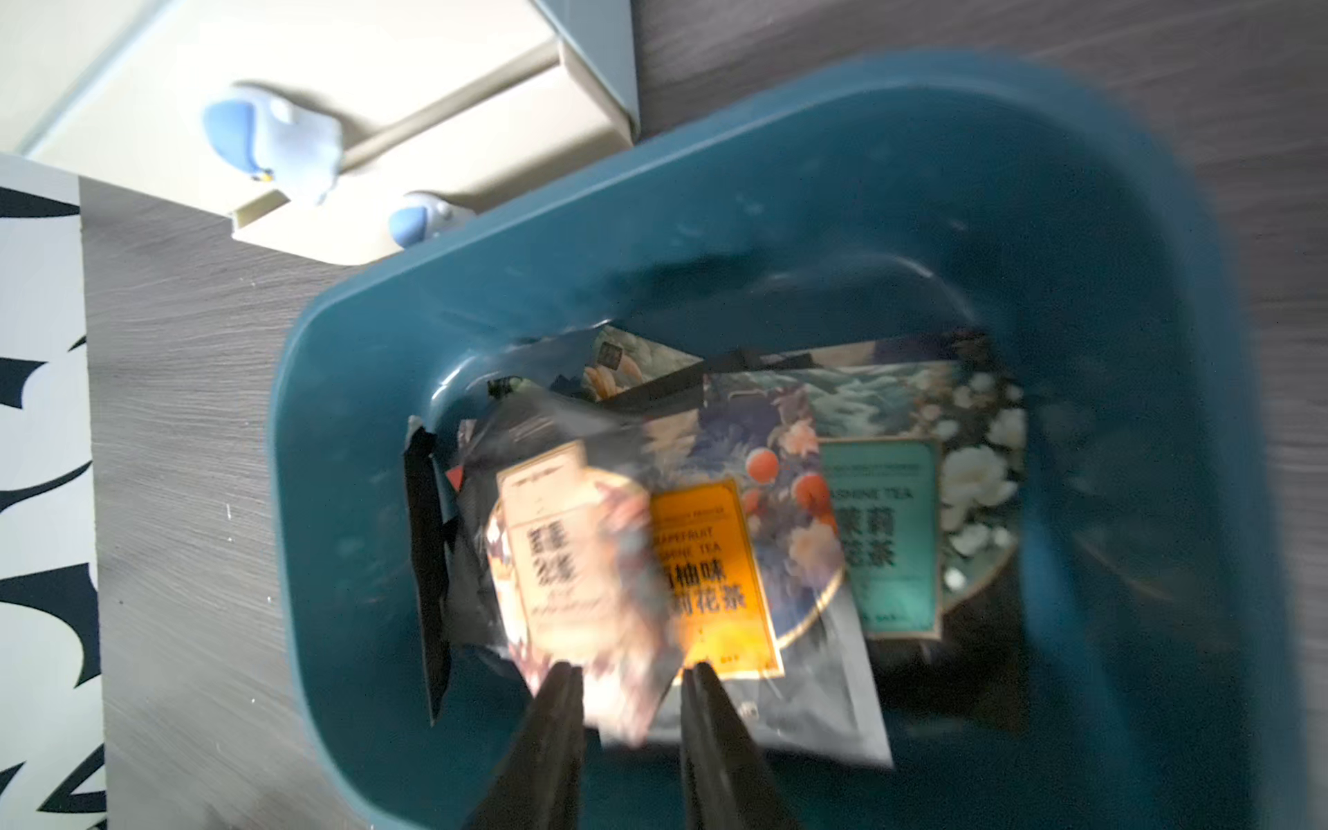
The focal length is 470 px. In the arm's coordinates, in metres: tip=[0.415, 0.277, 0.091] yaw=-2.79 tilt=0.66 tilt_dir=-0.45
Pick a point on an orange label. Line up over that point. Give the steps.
Orange label: pixel (703, 546)
Going straight down, the gripper lands at: (699, 629)
Error right in the image ≈ 0.001 m
Error up in the image ≈ 0.020 m
Image right, in the arm's axes = (cos(yaw), sin(yaw)) = (cos(-2.79), sin(-2.79)) = (-0.939, -0.344)
Image up, in the arm's axes = (-sin(yaw), cos(yaw)) = (0.344, -0.939)
Move = error right × image right + error up × image up = 0.001 × (-0.939, -0.344) + 0.020 × (0.344, -0.939) = (0.006, -0.019) m
Goal = tip + move = (0.415, 0.277) + (0.006, -0.019) = (0.421, 0.258) m
Distance to move = √(0.006² + (-0.019)²) = 0.01992 m
Already lined up (within 0.02 m)? 0.01992 < 0.02, so yes
